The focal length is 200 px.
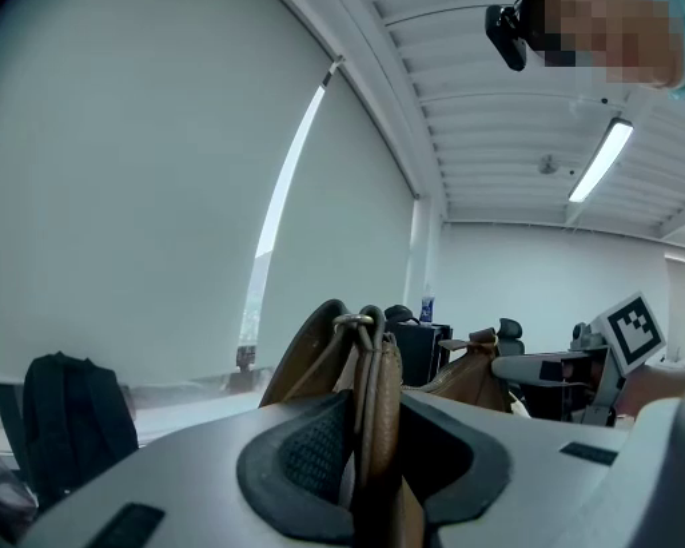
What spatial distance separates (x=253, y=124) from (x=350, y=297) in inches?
41.13

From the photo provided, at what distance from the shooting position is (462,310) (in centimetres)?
261.1

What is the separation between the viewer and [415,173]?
202.5cm

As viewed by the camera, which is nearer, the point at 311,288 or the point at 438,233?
the point at 311,288

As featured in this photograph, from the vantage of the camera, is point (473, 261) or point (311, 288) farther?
point (473, 261)

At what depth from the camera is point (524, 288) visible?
222.2 centimetres

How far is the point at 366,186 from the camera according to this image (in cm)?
141.4

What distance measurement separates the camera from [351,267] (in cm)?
130.3

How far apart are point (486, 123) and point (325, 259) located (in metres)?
1.983

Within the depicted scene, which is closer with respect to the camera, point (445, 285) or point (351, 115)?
point (351, 115)

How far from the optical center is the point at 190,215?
56.3cm

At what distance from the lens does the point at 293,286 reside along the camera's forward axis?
908 millimetres

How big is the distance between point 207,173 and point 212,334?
21.60 inches

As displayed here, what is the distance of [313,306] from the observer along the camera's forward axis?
1.014m

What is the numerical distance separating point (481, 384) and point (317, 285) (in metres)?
0.919

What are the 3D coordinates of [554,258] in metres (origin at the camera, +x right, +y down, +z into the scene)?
(3.116, -0.304, 2.046)

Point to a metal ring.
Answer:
[361, 320]

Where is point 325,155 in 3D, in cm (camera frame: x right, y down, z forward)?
(-10.5, -64.8, 103.6)
